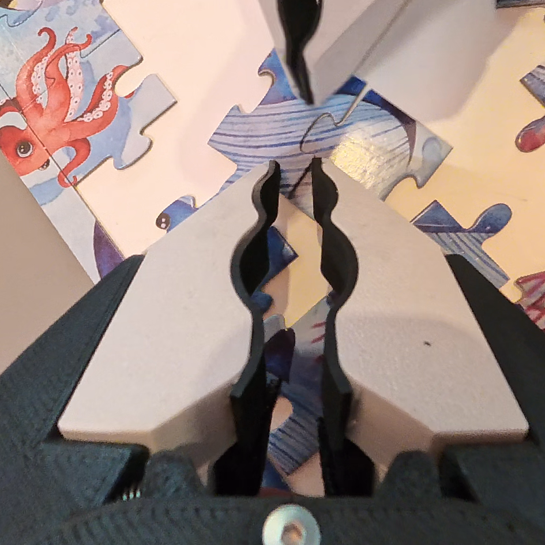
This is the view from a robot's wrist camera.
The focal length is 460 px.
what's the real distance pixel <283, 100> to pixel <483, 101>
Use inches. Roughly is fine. 3 inches
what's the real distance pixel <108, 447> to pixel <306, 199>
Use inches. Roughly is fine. 4 inches
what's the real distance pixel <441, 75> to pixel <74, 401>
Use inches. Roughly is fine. 6 inches
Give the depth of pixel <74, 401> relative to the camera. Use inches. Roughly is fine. 3 inches
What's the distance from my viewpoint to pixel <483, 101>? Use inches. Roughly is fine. 6 inches
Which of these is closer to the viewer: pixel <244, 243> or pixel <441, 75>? pixel <244, 243>
